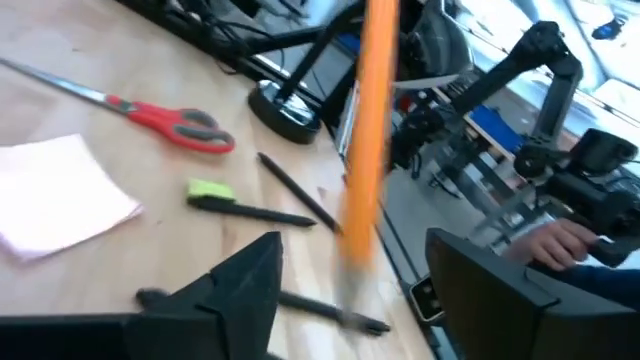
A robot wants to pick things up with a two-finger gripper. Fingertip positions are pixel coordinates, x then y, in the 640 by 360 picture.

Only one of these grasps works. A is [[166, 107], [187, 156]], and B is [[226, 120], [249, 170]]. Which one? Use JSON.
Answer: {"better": "A", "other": "misses"}

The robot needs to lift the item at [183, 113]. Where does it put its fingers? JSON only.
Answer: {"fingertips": [[182, 106], [223, 164]]}

